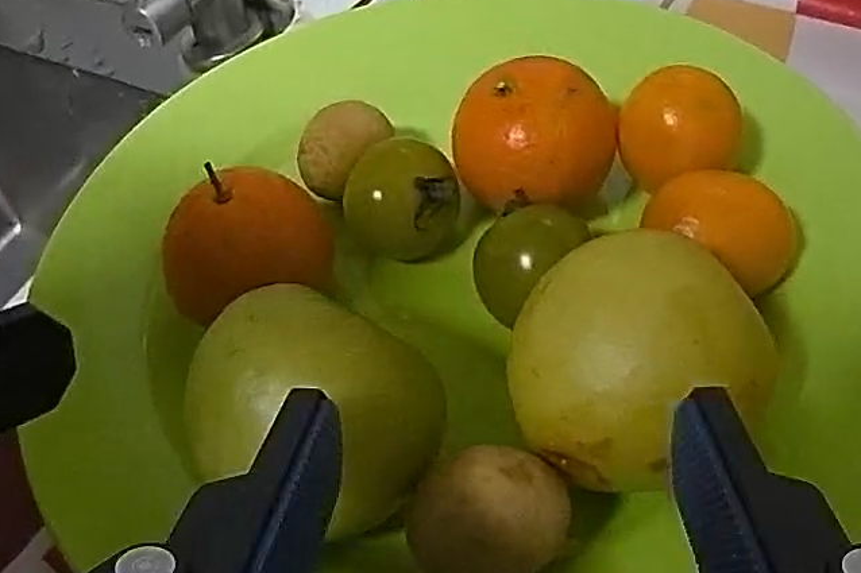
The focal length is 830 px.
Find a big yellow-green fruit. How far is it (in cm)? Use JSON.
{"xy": [636, 357], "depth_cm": 13.4}
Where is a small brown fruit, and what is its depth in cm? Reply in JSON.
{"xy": [490, 518], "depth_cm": 12.9}
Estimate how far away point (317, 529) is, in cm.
10.0
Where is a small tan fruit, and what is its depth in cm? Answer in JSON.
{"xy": [344, 146], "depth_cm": 20.7}
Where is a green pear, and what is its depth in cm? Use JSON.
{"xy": [292, 345], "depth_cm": 13.2}
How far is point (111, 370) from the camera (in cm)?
17.4
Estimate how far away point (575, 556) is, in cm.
14.2
